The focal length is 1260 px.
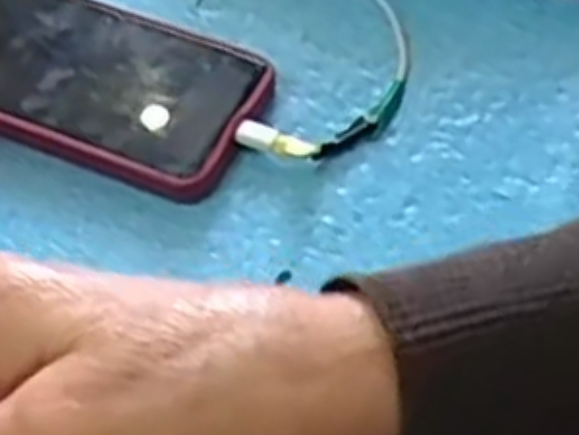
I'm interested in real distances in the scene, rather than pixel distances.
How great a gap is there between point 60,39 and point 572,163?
8.85 inches

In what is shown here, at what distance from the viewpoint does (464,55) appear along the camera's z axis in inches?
21.43

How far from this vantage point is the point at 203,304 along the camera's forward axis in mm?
269

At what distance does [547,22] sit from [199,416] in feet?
1.152

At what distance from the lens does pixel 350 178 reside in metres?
0.509

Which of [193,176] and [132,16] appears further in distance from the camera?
[132,16]

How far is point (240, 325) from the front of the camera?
264 mm

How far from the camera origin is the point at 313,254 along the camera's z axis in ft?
1.611

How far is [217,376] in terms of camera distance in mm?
255

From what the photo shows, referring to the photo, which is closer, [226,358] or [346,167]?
[226,358]

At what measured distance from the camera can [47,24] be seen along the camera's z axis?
0.552m

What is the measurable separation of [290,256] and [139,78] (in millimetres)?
106

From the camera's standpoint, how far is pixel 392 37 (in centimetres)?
55.0

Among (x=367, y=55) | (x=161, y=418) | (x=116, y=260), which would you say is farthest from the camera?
(x=367, y=55)

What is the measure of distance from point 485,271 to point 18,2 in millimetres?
339

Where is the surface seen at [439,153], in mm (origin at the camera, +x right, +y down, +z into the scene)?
(61, -26, 513)

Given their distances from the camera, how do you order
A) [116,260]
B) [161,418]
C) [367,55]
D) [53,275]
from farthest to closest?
[367,55] > [116,260] > [53,275] > [161,418]

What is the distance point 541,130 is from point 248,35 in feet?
0.454

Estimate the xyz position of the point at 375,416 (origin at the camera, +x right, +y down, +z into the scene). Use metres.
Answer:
(0.019, 0.043, 0.271)

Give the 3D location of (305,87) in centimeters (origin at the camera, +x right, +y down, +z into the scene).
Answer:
(0.7, -5.6, 54.0)

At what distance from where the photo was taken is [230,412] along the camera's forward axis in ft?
0.839

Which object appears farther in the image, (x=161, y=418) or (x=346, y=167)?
(x=346, y=167)

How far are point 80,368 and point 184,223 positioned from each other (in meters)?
0.250
